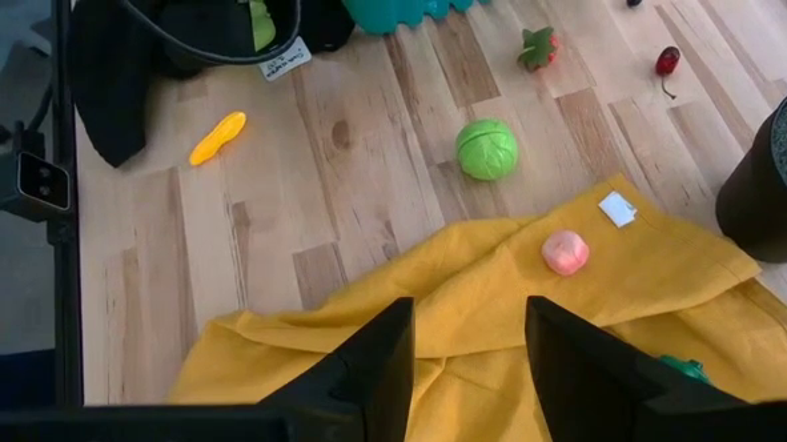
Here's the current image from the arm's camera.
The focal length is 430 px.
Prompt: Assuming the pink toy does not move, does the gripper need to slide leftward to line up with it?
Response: nope

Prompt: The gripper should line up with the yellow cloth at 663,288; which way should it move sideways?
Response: right

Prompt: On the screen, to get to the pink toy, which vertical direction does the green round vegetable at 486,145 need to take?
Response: down

